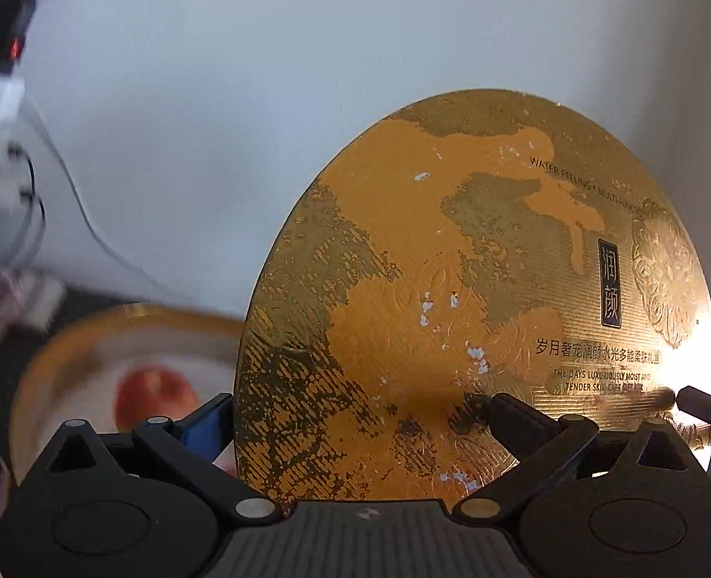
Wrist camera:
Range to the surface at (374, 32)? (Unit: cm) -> 47.7 cm
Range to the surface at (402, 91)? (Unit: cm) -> 53.9 cm
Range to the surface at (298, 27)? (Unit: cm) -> 43.7 cm
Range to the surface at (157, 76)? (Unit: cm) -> 39.7 cm
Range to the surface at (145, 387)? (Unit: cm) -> 27.6 cm
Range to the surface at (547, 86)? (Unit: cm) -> 63.2 cm
